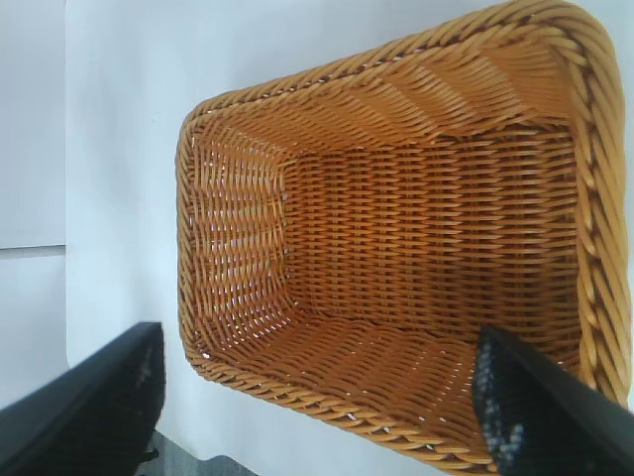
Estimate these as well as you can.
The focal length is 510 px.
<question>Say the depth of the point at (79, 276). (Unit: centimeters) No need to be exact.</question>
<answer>65</answer>
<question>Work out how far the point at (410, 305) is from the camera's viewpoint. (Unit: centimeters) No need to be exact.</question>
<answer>32</answer>
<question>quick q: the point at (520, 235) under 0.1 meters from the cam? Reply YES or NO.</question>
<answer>NO</answer>
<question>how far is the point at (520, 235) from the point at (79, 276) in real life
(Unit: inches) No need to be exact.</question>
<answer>22</answer>
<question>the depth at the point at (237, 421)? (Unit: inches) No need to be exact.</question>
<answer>18</answer>
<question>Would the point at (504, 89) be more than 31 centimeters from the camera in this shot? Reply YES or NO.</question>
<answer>NO</answer>
